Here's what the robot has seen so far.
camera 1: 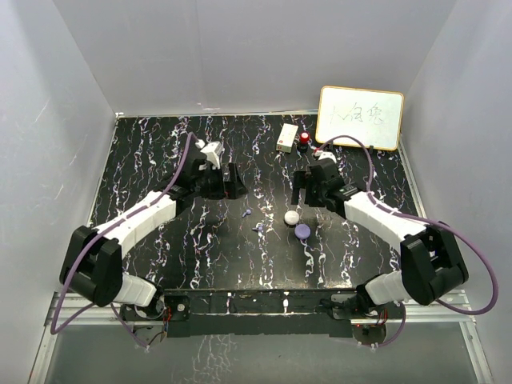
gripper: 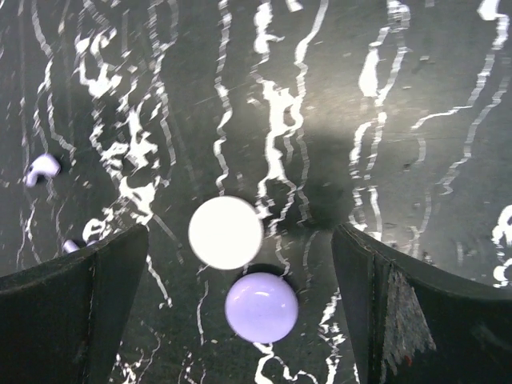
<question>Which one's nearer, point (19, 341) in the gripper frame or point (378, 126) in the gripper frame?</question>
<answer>point (19, 341) in the gripper frame</answer>
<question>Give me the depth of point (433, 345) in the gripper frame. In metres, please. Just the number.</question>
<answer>0.070</answer>
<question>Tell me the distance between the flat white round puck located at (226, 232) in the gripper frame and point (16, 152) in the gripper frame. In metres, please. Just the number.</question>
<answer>0.180</answer>
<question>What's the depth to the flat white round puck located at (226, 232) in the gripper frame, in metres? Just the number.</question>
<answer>0.207</answer>
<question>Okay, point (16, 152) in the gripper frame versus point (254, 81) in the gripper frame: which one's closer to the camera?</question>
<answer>point (254, 81) in the gripper frame</answer>
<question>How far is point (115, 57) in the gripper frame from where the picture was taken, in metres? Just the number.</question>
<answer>0.215</answer>
